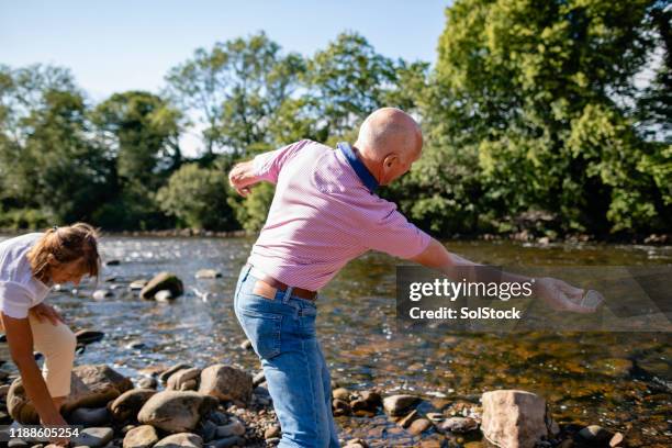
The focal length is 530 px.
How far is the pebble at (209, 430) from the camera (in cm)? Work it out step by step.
Edge pixels: (208, 420), (208, 441)
Real span ≈ 19.2 cm
Apparent span = 441 − 420 = 21 px
Depth = focal length × real span ÷ apparent span = 530 × 19.2 ÷ 21 = 484.6 cm
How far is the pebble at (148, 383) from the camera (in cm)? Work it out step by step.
Edge pixels: (136, 382), (157, 383)
Real span ≈ 23.9 cm
Apparent span = √((157 − 136)² + (383 − 382)²) = 21 px
Depth = focal length × real span ÷ apparent span = 530 × 23.9 ÷ 21 = 603.2 cm
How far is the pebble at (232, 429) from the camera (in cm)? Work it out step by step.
Edge pixels: (216, 430), (245, 427)
Real span ≈ 26.4 cm
Apparent span = √((245 − 216)² + (430 − 427)²) = 29 px
Depth = focal length × real span ÷ apparent span = 530 × 26.4 ÷ 29 = 482.5 cm
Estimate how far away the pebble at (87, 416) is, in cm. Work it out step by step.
Edge pixels: (69, 418), (110, 416)
Real span ≈ 37.4 cm
Apparent span = √((110 − 69)² + (418 − 416)²) = 41 px
Depth = focal length × real span ÷ apparent span = 530 × 37.4 ÷ 41 = 483.5 cm
